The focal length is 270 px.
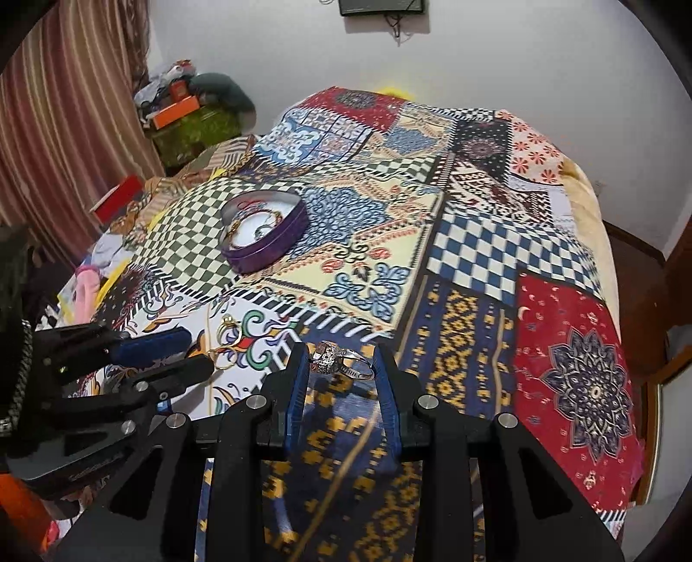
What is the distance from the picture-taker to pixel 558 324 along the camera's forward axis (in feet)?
0.56

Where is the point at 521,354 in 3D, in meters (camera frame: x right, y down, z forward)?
(0.141, 0.052, 0.165)

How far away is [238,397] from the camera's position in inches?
5.48

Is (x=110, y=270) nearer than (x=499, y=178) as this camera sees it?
No

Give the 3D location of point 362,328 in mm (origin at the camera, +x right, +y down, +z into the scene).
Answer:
(16, 27, 167)

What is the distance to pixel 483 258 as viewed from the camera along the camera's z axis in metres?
0.22

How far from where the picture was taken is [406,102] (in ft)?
1.89

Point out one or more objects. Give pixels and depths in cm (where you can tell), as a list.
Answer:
- bedspread [476,242]: 22.2 cm
- silver ring [341,366]
- dark screen [380,6]
- orange box [175,112]: 106.1 cm

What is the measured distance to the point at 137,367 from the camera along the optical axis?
0.13m

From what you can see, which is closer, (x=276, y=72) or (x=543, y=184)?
(x=543, y=184)

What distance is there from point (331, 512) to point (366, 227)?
0.23 m

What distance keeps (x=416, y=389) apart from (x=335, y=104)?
0.68m

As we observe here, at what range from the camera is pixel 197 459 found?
0.198 feet

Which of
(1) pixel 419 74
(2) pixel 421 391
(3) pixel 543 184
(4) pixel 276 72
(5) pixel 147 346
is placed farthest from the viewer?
(4) pixel 276 72

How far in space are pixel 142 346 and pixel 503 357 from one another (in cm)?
24.5

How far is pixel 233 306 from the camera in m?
0.19

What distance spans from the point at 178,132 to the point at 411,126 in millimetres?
1382

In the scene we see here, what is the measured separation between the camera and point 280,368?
154 mm
